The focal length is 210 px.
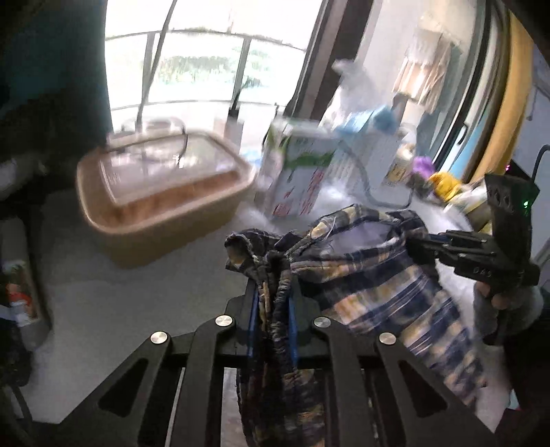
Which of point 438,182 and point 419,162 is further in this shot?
point 419,162

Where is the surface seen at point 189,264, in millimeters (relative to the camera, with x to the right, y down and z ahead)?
(-75, 33, 178)

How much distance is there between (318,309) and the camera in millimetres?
87

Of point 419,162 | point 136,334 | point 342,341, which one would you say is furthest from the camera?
point 419,162

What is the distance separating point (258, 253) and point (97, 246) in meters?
0.17

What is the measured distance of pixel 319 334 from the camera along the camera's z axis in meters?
0.07

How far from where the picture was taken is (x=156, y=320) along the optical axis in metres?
0.13

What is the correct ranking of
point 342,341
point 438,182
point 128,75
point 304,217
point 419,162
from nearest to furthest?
point 342,341 < point 304,217 < point 438,182 < point 419,162 < point 128,75

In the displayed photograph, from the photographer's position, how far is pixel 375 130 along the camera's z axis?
250 mm

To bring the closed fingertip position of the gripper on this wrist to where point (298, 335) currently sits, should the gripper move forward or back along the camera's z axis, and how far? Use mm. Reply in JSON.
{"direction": "back", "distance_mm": 58}

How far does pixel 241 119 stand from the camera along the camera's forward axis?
0.24m

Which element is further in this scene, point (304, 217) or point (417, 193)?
point (417, 193)

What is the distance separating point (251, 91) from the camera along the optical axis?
5.325ft

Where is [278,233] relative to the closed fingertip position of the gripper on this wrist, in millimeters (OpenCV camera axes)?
(7, -29, 106)

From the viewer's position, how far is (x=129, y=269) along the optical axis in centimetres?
15.5

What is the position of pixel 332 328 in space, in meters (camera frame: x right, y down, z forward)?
(0.023, 0.038, 0.072)

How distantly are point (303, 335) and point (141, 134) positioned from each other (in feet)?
0.80

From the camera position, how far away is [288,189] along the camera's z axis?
224mm

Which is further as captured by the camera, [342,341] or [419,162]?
[419,162]

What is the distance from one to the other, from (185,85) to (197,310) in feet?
5.94

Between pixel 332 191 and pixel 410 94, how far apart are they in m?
1.69

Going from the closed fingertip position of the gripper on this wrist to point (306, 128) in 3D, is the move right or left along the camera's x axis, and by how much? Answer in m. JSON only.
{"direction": "right", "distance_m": 0.035}

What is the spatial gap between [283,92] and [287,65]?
29.6 centimetres

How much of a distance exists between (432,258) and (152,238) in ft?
0.87

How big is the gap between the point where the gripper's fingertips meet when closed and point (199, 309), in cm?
6.8

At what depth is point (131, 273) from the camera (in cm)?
15.3

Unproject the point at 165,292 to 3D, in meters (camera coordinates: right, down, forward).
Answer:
(-0.089, 0.053, 0.153)
